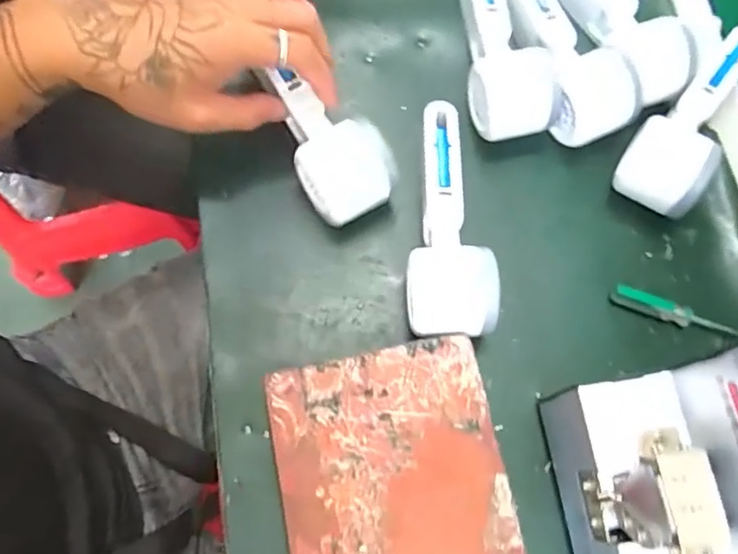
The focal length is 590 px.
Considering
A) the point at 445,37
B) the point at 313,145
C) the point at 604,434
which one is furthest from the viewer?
the point at 445,37

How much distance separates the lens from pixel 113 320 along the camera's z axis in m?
0.550

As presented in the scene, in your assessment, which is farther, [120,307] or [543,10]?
[120,307]

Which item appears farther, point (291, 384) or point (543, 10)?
point (543, 10)

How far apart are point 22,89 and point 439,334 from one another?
0.280 metres

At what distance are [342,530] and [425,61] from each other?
35.7cm

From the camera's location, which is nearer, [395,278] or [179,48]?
[179,48]

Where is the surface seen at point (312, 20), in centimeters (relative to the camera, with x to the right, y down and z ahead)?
(-3.4, -15.8, 37.5)

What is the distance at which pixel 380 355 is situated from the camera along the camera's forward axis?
1.183ft

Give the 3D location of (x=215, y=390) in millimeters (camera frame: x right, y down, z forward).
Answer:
(-101, 75, 391)

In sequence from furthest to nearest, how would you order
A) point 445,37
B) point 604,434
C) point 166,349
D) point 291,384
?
point 166,349
point 445,37
point 291,384
point 604,434

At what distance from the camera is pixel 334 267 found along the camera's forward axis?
0.425 metres

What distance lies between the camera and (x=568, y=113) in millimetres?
432

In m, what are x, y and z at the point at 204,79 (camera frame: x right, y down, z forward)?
(-0.095, -0.114, 0.352)

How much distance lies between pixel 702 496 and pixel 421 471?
0.146 metres

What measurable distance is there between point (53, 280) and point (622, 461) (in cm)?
112.4

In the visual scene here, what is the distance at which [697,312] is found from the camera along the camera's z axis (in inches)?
16.35

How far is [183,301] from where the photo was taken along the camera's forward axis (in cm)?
54.6

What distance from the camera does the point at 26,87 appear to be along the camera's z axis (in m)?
0.351

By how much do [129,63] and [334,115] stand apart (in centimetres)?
12.9

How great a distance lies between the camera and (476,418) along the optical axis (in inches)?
13.71

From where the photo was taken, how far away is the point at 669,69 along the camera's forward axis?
0.440 m

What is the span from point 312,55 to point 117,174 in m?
0.298
